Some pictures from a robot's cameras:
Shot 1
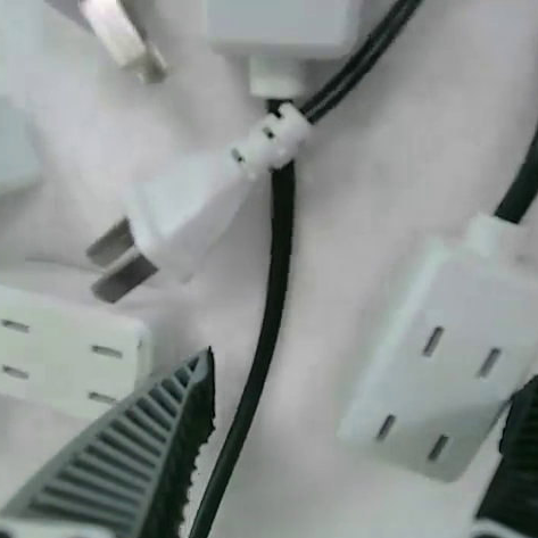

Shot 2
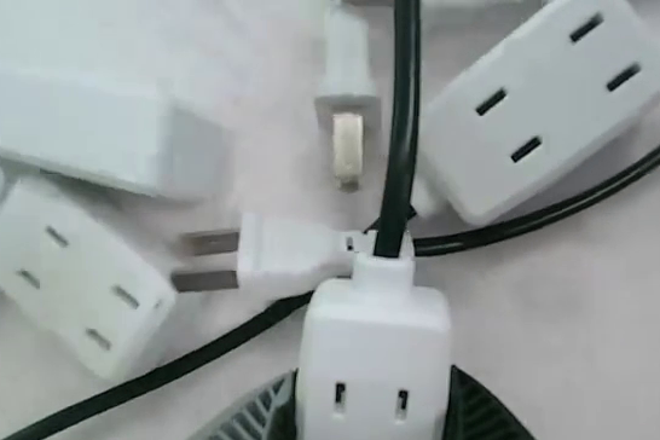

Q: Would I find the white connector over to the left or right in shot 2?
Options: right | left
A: left
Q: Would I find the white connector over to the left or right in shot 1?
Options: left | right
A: right
